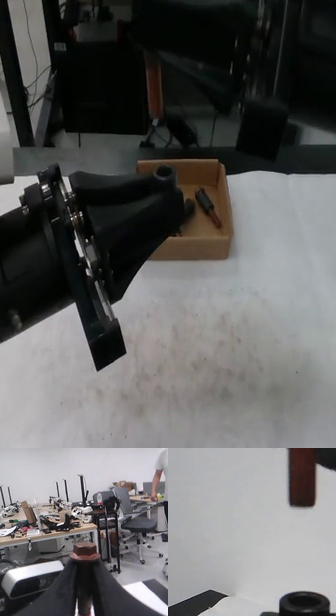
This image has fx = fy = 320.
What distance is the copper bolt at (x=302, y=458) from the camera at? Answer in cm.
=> ~9.7 cm
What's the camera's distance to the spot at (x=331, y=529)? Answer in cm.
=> ~66.0 cm
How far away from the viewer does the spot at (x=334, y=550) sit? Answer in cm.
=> ~66.8 cm
